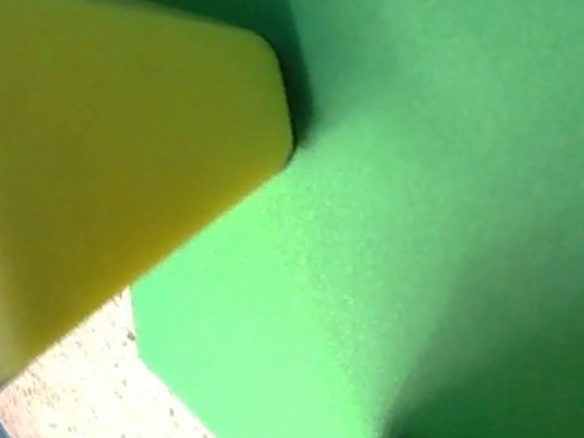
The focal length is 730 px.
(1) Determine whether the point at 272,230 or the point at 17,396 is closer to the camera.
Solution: the point at 272,230
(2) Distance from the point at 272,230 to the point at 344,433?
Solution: approximately 1.2 inches
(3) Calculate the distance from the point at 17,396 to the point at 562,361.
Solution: approximately 9.8 inches
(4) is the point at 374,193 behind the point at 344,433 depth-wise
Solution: no
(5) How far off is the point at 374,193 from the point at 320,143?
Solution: approximately 0.4 inches
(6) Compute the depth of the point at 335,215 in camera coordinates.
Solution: approximately 3.3 inches
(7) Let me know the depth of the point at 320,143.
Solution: approximately 3.2 inches
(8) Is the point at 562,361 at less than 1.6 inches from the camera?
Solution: no
